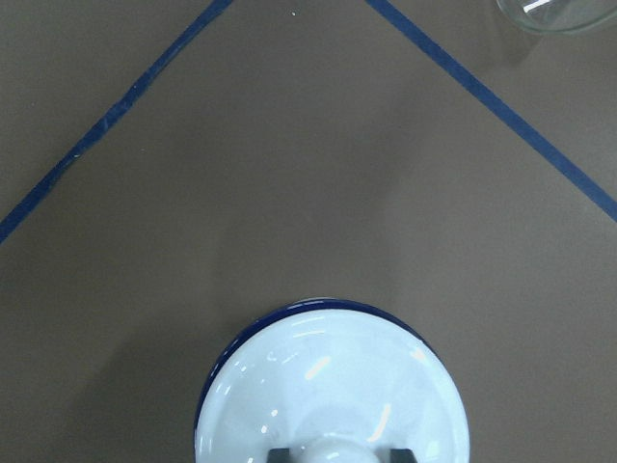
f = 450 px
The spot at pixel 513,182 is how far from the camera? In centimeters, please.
27.3
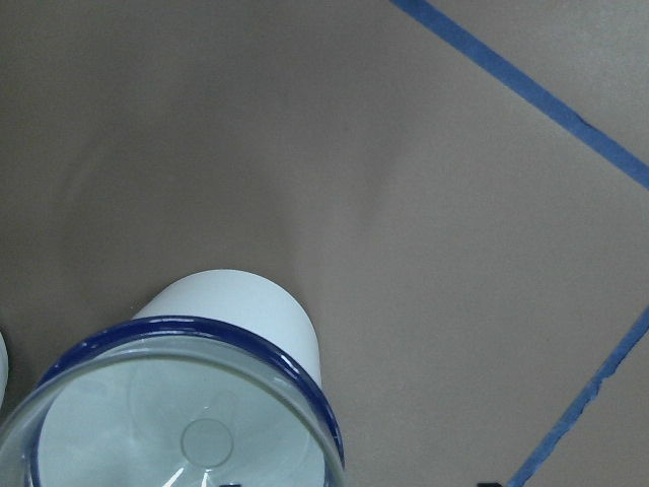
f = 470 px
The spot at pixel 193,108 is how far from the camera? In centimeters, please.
21.9
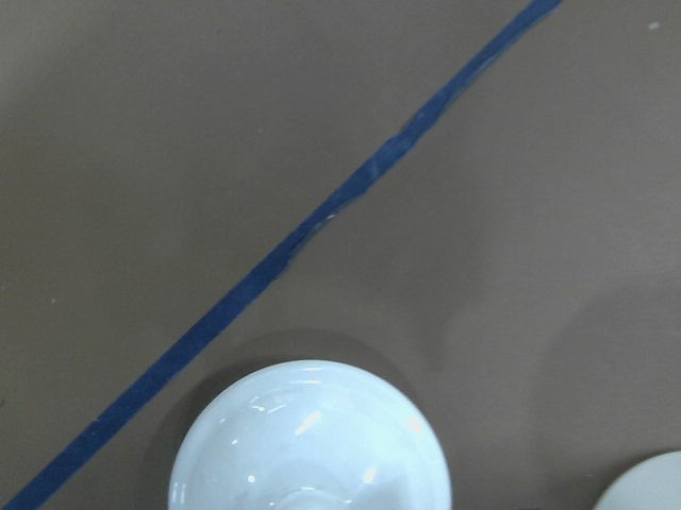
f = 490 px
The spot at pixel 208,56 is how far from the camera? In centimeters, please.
19.5
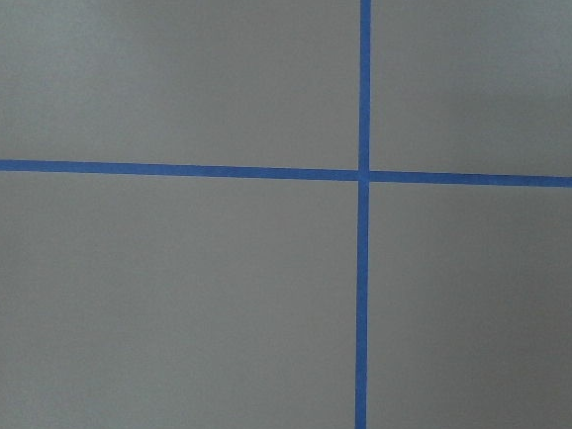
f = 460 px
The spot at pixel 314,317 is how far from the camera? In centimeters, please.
38.1
